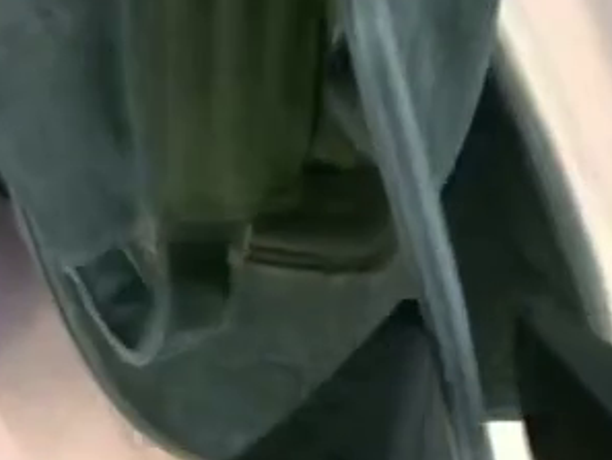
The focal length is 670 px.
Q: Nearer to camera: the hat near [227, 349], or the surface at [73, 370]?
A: The hat near [227, 349].
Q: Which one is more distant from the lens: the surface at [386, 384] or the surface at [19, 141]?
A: The surface at [19, 141].
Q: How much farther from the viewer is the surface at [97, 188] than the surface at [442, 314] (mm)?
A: 87 millimeters.
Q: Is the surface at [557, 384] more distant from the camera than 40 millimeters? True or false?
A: True.
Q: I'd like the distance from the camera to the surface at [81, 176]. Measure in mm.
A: 173 millimeters.
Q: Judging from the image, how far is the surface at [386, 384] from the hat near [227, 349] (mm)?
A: 105 millimeters.
